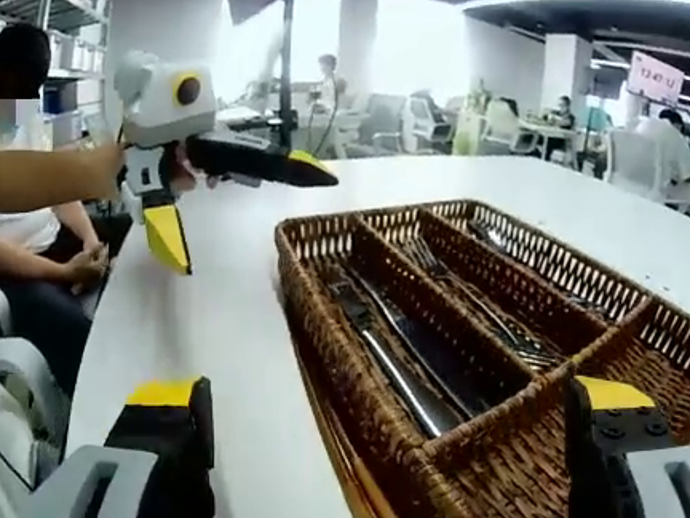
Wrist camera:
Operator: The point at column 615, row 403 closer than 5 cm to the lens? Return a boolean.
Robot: False
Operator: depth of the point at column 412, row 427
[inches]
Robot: Roughly 6.9 in
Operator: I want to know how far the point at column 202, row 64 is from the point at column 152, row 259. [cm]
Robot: Roughly 23.4 cm
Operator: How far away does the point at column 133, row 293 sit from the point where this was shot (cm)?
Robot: Roughly 29.5 cm
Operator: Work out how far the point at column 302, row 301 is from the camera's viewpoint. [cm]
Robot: Roughly 23.8 cm
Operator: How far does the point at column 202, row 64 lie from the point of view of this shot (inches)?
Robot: Roughly 8.7 in
